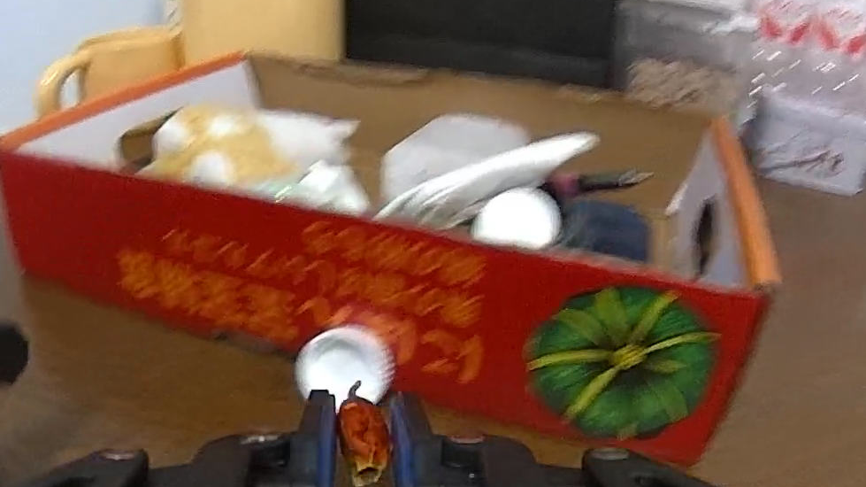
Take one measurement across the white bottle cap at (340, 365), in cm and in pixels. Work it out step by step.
True size ~ 3.4 cm
Edge pixels: (295, 371), (391, 360)
Size in the image = sqrt((391 - 295)**2 + (371 - 360)**2) = 97 px
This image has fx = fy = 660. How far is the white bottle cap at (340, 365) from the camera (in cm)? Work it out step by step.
Depth = focal length * true size / size in the image = 660 * 3.4 / 97 = 23.1 cm
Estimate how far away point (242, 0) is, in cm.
47.6
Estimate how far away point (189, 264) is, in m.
0.25
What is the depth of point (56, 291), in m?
0.29
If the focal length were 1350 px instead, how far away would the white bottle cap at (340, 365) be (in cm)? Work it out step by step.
Depth = focal length * true size / size in the image = 1350 * 3.4 / 97 = 47.3 cm
